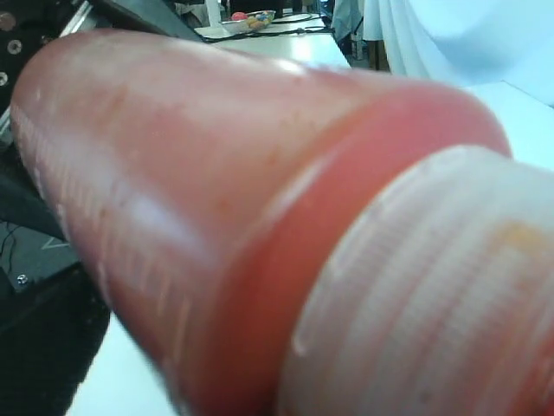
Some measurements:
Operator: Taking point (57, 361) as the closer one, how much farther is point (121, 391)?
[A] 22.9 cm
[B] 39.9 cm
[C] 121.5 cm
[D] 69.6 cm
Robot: A
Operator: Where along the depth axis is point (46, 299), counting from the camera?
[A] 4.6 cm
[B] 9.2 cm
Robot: B
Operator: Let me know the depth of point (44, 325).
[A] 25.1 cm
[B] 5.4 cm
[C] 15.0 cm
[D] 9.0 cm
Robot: D
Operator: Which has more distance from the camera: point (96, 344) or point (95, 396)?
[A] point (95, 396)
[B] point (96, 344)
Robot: A
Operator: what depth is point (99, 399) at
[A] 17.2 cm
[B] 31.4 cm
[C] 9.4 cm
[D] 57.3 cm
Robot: B
